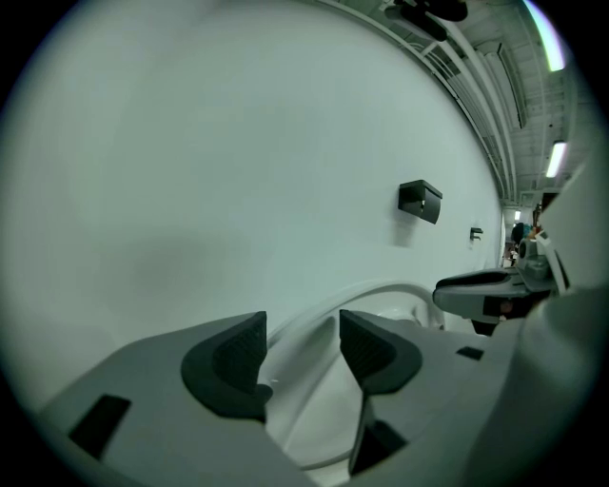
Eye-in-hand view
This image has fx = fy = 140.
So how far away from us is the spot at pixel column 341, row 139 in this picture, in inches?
about 14.9 in
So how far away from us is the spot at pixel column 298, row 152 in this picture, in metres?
about 0.351 m
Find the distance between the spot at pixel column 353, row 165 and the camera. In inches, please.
about 15.8 in
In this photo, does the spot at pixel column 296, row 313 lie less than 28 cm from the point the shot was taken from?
nope
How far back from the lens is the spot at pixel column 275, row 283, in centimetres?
about 37.9 cm
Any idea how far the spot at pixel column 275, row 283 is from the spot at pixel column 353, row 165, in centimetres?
about 42.4 cm
